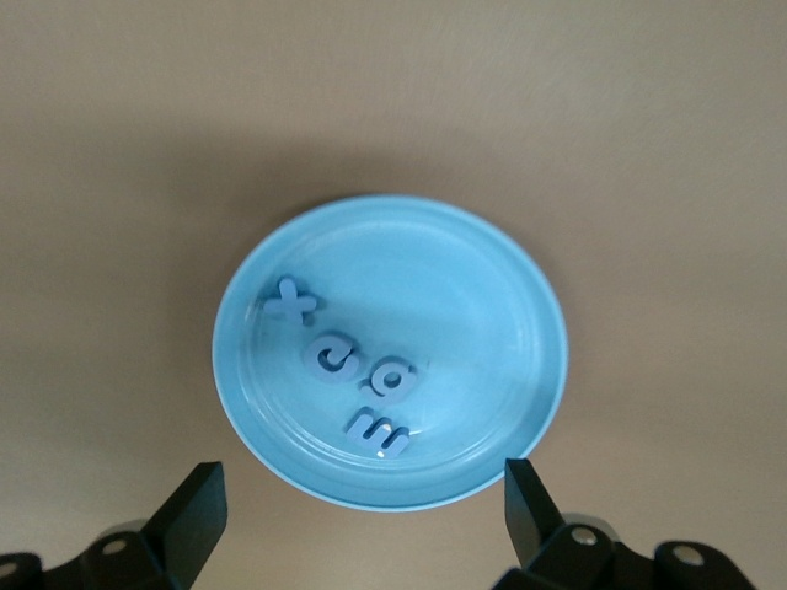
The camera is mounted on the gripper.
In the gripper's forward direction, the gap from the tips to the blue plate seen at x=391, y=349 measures 12.2 cm.
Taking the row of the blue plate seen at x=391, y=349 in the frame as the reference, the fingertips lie below it.
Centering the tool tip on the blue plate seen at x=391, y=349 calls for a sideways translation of 0.9 cm right.
